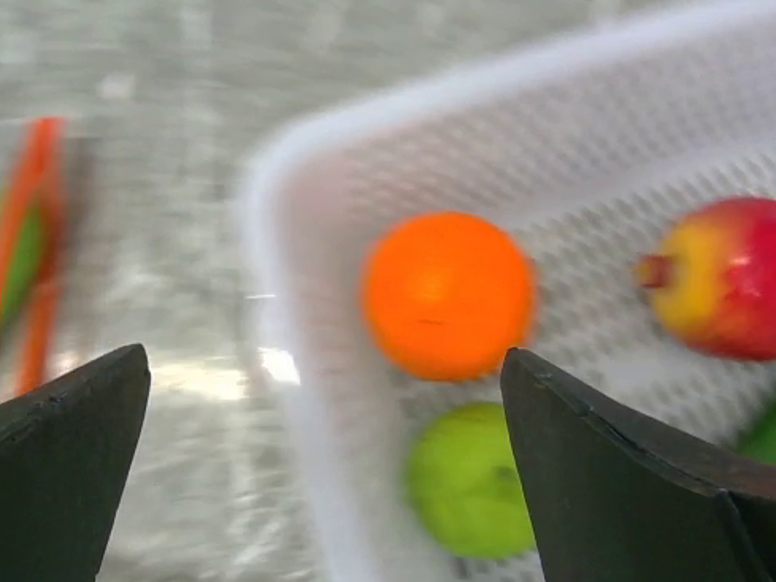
1. If we keep only the pixel columns to the right of the green fruit @ (465, 476)'s center, is the red fruit @ (746, 276)'s center kept?
yes
2. If you slide a sheet of paper up over the printed photo from its bottom edge, which of the red fruit @ (746, 276) or the green fruit @ (465, 476) gets hidden first?
the green fruit
3. If the photo were rotated 180 degrees, would the red fruit @ (746, 276) be to the left or right of the green fruit @ (465, 476)?
left
4. Suppose you tipped the photo onto its side so its top edge faced right. Which of the red fruit @ (746, 276) or the green fruit @ (465, 476) would sit nearer the left edge?
the green fruit
